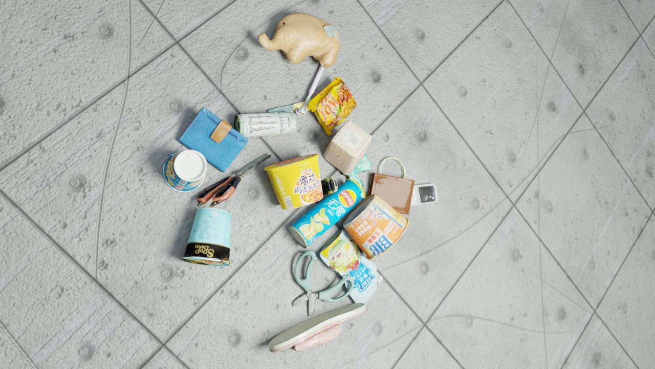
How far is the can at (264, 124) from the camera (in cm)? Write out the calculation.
Endpoints: (234, 126), (296, 122)
Real size ≈ 15.6 cm
Size in pixels = √((296 - 234)² + (126 - 122)²) = 62 px
Focal length ≈ 470 px
Depth = focal length × real size / size in pixels = 470 × 15.6 / 62 = 118.3 cm
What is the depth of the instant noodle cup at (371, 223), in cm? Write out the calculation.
Endpoints: (357, 245), (393, 208)
Real size ≈ 13.5 cm
Size in pixels = √((393 - 357)² + (245 - 208)²) = 52 px
Depth = focal length × real size / size in pixels = 470 × 13.5 / 52 = 122.0 cm
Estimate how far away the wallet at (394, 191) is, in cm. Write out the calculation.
Endpoints: (369, 189), (411, 197)
Real size ≈ 11.9 cm
Size in pixels = √((411 - 369)² + (197 - 189)²) = 43 px
Depth = focal length × real size / size in pixels = 470 × 11.9 / 43 = 130.1 cm
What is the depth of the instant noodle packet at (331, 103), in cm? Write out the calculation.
Endpoints: (317, 120), (350, 91)
Real size ≈ 11.7 cm
Size in pixels = √((350 - 317)² + (120 - 91)²) = 44 px
Depth = focal length × real size / size in pixels = 470 × 11.7 / 44 = 125.0 cm
